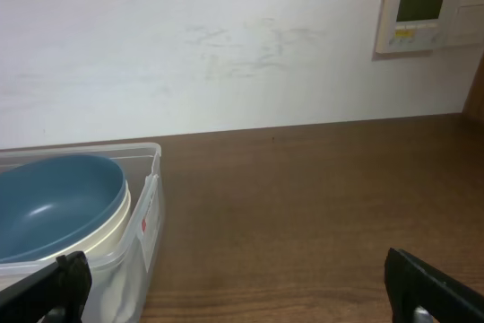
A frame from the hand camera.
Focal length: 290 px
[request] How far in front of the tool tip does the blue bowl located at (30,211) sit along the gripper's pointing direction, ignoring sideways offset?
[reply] Something like 21 cm.
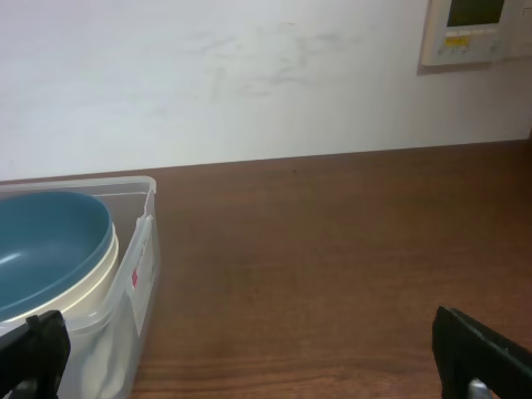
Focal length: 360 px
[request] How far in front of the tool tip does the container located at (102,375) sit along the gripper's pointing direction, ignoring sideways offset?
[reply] Something like 10 cm.
